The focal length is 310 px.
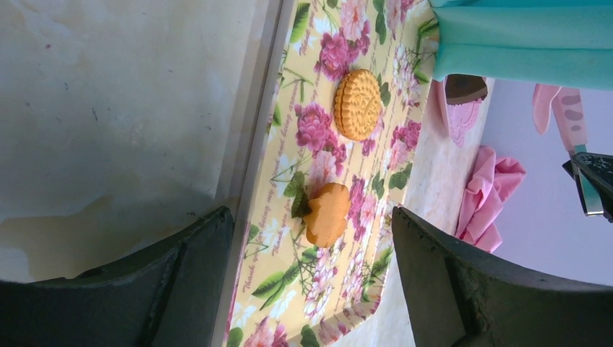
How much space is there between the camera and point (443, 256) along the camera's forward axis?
8.8 cm

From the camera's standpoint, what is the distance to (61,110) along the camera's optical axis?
0.314 feet

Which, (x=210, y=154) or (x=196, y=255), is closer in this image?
(x=196, y=255)

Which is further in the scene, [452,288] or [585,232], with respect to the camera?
[585,232]

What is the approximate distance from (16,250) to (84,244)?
0.057 ft

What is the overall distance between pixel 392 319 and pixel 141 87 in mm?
427

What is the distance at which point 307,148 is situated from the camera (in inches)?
7.55

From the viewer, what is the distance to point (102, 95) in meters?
0.103

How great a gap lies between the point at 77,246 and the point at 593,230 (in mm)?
883

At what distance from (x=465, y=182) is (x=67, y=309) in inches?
28.55

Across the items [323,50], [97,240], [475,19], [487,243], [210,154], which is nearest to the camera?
[97,240]

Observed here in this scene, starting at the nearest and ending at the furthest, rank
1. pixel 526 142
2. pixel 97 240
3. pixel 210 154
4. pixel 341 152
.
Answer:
pixel 97 240 → pixel 210 154 → pixel 341 152 → pixel 526 142

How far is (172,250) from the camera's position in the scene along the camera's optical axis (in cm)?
9.1

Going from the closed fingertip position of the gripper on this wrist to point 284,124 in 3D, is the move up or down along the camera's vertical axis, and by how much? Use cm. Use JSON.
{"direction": "up", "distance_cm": 4.6}

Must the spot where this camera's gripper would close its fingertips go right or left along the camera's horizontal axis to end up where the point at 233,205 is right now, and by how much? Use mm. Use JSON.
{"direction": "left", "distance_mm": 40}

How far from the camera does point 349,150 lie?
231 mm

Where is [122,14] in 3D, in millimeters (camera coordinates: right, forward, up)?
(-63, 103, 53)

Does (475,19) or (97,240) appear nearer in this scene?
(97,240)

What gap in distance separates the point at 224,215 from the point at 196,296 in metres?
0.039

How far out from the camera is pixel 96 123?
0.104m

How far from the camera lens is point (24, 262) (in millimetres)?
96

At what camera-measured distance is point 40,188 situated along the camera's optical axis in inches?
3.74

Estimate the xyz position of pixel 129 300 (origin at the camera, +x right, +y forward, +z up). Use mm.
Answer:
(-39, 66, -27)

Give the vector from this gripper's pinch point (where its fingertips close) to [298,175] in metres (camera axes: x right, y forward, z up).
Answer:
(-0.008, 0.041, 0.018)

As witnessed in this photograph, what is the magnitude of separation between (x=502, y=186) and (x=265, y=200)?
73.2 centimetres

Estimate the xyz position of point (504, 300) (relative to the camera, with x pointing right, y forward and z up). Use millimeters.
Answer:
(38, 61, -25)

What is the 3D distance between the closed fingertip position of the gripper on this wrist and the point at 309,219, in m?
0.042
